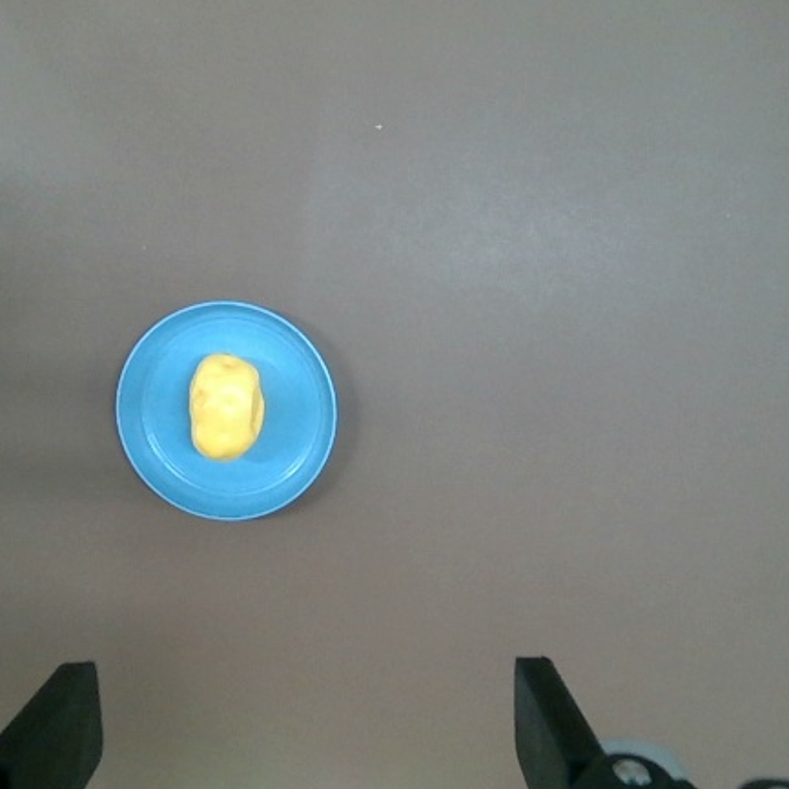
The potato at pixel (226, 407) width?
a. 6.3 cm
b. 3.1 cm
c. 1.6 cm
a
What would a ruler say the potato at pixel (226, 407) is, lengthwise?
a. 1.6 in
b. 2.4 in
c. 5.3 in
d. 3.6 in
d
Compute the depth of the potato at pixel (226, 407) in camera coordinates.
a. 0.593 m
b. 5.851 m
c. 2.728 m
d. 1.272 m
a
